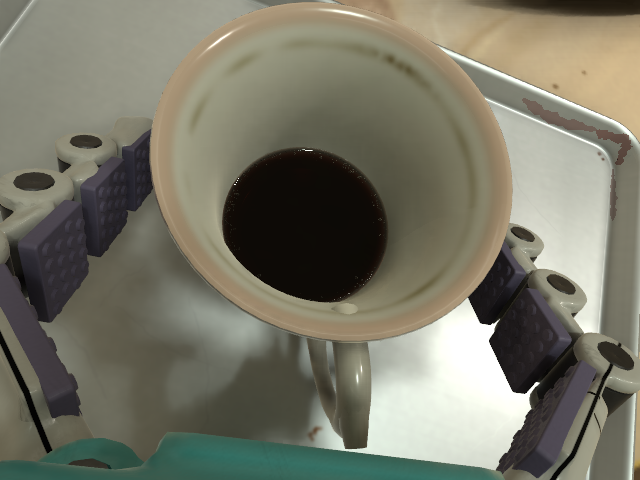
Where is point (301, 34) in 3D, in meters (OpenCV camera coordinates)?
(-0.005, -0.061, 0.121)

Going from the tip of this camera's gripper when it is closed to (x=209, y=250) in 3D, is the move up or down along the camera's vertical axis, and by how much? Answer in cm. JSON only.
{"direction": "down", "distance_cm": 2.1}

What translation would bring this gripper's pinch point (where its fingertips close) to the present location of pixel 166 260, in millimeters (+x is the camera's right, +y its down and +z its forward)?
(-58, 27, 14)

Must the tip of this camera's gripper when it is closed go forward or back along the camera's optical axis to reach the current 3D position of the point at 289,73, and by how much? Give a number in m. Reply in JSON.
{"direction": "back", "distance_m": 0.019}

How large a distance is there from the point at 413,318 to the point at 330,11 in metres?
0.090

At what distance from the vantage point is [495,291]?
12.2cm

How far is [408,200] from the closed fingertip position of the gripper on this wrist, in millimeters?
36

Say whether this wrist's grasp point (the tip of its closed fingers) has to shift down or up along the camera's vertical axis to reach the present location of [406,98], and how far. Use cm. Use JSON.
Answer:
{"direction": "up", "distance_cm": 2.7}

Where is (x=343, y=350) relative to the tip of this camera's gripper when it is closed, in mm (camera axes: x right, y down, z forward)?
(8, 44, -52)

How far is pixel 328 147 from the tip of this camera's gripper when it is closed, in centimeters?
3.0

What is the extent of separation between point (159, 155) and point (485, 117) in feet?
0.297

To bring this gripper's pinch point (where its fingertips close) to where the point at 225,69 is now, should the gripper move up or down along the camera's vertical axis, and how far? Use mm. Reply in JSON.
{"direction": "up", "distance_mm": 29}

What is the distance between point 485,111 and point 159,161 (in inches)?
3.59

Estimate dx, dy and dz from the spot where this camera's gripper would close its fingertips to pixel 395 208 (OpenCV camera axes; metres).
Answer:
(0.033, 0.006, 0.015)

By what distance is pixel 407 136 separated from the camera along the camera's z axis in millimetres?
141

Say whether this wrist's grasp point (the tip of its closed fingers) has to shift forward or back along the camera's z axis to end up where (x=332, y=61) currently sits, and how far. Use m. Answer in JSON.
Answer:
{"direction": "back", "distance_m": 0.019}

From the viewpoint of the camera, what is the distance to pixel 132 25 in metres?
0.189

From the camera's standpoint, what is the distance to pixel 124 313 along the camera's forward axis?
15.4 cm

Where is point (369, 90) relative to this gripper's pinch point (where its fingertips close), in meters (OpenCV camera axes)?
(0.019, -0.031, -0.012)

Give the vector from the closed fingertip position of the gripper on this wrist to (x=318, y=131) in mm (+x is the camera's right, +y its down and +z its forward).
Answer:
(2, -24, 13)
